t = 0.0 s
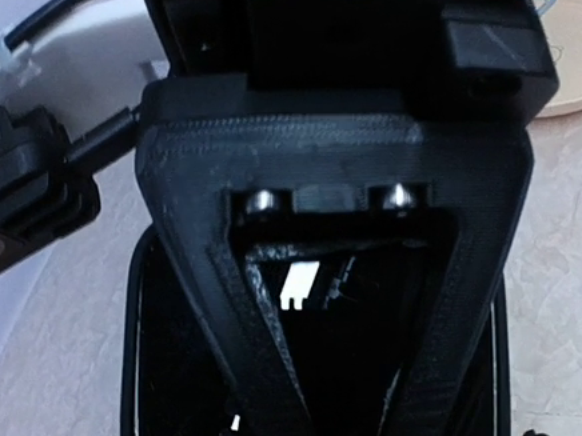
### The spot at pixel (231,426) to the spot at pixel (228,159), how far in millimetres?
49

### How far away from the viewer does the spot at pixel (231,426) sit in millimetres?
82

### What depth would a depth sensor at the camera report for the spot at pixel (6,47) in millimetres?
82

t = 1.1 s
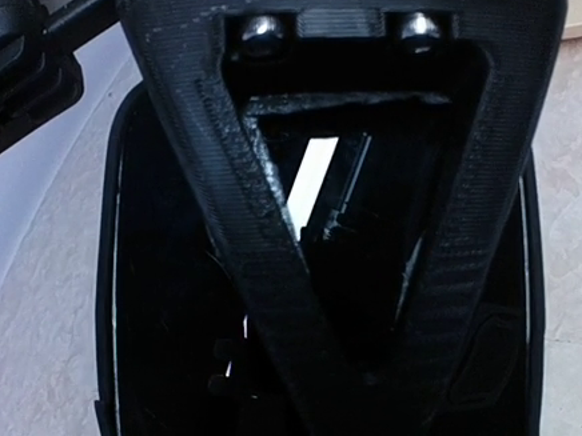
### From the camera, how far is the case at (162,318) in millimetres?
71

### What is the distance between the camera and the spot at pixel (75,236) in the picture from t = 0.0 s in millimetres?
568

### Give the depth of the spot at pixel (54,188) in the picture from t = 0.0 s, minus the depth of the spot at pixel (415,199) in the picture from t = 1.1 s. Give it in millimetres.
23

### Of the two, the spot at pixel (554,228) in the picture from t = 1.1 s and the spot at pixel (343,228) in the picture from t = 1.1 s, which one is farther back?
spot at pixel (554,228) in the picture from t = 1.1 s

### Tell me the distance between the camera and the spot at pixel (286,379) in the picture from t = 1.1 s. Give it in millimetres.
64

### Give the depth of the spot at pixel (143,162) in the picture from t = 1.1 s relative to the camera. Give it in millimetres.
75

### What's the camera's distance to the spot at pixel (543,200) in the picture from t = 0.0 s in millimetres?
271

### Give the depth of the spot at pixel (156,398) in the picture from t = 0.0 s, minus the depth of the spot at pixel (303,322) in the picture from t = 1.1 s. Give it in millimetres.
21

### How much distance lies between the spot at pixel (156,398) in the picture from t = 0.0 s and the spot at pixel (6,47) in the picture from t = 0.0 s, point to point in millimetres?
78

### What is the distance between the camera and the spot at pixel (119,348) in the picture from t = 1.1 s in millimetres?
70

